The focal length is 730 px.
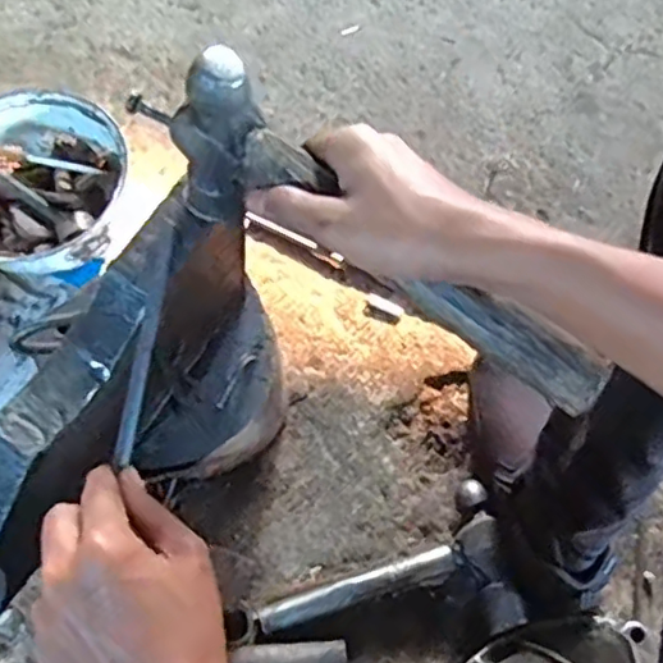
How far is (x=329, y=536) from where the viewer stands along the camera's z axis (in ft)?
2.436

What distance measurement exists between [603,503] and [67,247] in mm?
603

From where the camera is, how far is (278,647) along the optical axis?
2.210 feet

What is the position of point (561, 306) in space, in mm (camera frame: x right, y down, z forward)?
(109, -12, 339)

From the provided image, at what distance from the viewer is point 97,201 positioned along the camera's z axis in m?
0.862

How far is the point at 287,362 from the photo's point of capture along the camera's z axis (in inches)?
32.24

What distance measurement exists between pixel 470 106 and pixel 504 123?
54 millimetres

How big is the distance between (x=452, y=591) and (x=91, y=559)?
1.458ft

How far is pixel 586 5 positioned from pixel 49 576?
106.0cm

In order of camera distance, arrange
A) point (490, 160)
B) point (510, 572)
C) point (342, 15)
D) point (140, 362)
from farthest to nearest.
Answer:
point (342, 15), point (490, 160), point (510, 572), point (140, 362)

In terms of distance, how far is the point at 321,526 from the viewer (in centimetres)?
74.7

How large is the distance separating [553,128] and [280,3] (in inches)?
17.47

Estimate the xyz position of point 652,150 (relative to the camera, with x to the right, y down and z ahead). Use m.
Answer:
(0.416, -0.236, 0.915)

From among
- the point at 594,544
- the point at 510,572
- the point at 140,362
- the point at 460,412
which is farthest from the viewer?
the point at 460,412

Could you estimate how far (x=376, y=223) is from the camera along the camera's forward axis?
35.5 cm

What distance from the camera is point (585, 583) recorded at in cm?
63.1

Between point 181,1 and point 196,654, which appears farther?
point 181,1

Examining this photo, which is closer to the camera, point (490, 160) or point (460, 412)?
point (460, 412)

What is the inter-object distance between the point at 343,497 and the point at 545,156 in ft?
1.668

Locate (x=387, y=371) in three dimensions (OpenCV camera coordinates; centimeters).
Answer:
(6.3, 4.5, 81.3)

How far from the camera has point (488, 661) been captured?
65.9 cm

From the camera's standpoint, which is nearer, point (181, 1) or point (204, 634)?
point (204, 634)

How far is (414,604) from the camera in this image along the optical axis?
0.702m
